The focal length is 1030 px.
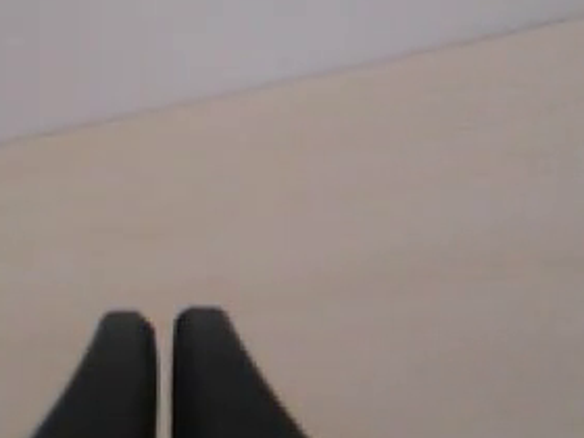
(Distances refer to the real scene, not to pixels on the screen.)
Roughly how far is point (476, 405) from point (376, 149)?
220mm

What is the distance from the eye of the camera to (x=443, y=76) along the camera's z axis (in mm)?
670

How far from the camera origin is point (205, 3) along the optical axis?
66.5 centimetres

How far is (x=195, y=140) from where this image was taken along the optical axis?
0.662 meters

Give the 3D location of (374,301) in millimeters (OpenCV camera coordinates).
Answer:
(37, 37, 480)

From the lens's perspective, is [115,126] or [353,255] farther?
[115,126]

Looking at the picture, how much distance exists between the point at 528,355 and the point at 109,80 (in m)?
0.369

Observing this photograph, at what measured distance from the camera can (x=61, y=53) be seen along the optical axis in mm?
678

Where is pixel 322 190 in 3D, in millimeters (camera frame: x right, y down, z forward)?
(17, -16, 576)

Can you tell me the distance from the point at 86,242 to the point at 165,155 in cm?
10.0

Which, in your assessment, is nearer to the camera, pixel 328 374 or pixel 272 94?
pixel 328 374

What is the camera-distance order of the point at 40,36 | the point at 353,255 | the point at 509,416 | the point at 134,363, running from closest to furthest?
1. the point at 134,363
2. the point at 509,416
3. the point at 353,255
4. the point at 40,36

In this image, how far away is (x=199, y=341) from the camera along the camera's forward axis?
109 mm

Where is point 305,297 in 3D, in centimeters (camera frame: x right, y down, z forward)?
(0.6, 3.6, 49.3)

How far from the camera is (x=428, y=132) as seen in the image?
608 millimetres

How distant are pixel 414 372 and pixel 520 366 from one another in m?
0.041

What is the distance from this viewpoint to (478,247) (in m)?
0.502

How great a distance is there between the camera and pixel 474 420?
0.407m

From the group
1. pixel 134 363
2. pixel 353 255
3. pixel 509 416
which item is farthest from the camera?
pixel 353 255

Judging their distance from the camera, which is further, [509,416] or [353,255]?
[353,255]

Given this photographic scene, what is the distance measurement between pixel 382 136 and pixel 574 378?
9.20 inches

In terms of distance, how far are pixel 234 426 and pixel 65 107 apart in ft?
2.088

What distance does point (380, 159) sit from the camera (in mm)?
593
